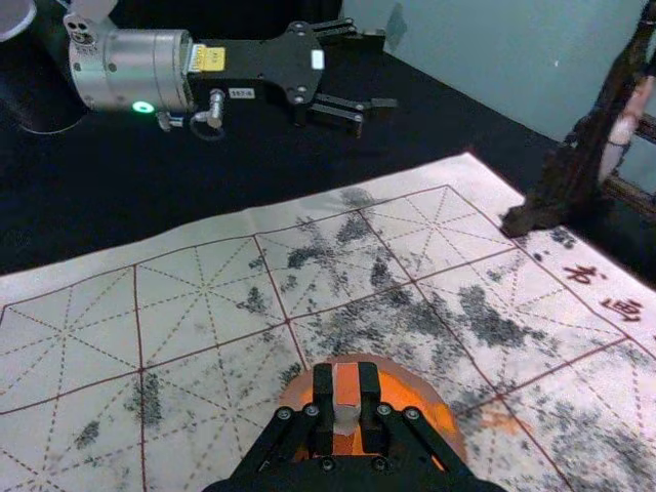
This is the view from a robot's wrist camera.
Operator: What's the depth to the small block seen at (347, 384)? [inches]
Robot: Approx. 6.1 inches
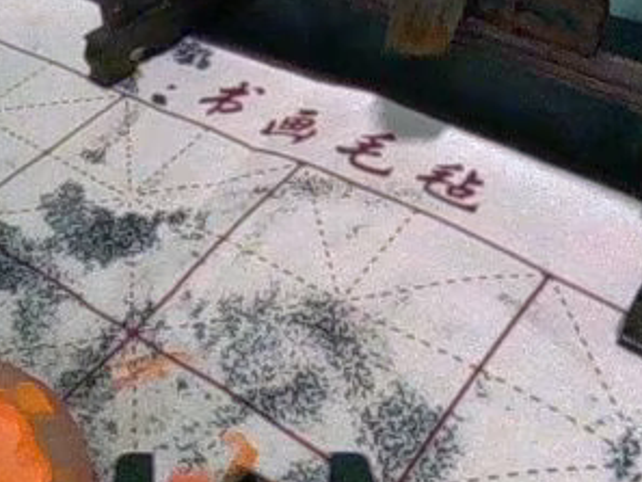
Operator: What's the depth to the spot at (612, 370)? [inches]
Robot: Approx. 10.6 inches
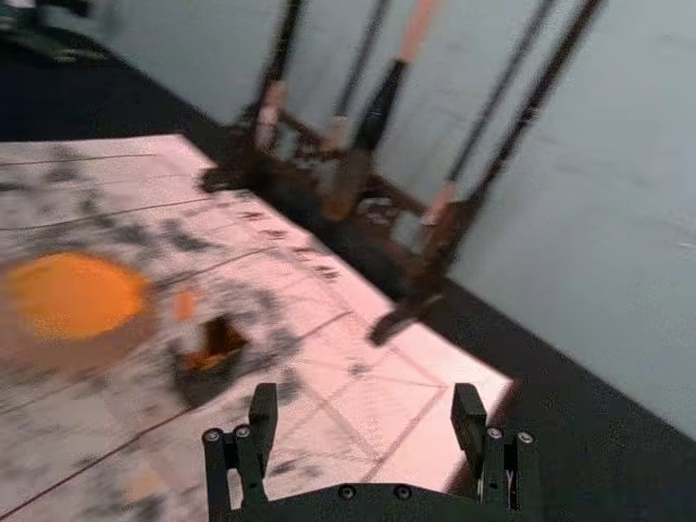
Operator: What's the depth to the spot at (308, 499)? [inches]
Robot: Approx. 3.9 inches
